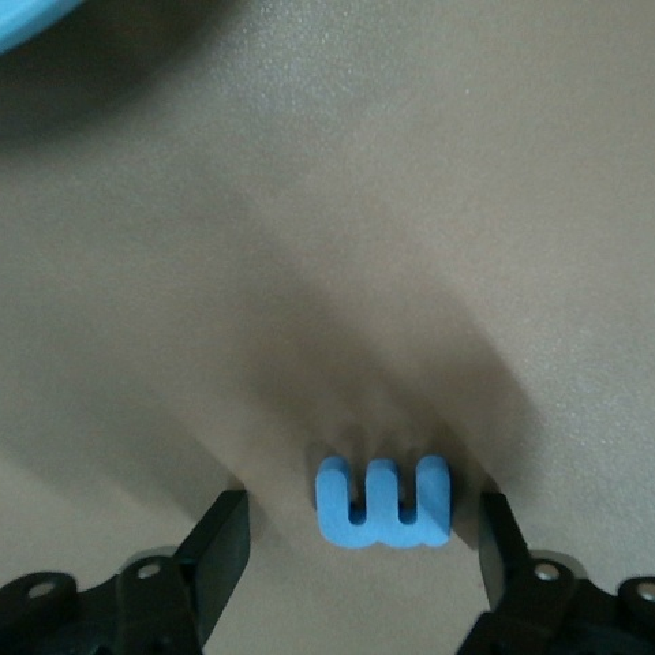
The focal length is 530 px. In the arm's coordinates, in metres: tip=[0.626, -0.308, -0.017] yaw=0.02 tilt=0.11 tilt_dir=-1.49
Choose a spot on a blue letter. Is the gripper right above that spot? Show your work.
Blue letter: at (381, 502)
Where the gripper would land: (362, 533)
Gap right in the image ≈ 0.006 m
Gap up in the image ≈ 0.020 m
Image right, in the arm's axes = (cos(yaw), sin(yaw)) = (cos(0.02), sin(0.02)) = (1.000, 0.020)
Image up, in the arm's axes = (-sin(yaw), cos(yaw)) = (-0.020, 1.000)
Move = gap right * image right + gap up * image up = 0.006 * (1.000, 0.020) + 0.020 * (-0.020, 1.000) = (0.006, 0.020) m
Goal = tip + move = (0.626, -0.308) + (0.006, 0.020) = (0.632, -0.288) m
Distance to move = sqrt(0.006^2 + 0.020^2) = 0.021 m
Lined up (within 0.02 m)? 0.021 >= 0.02, so no
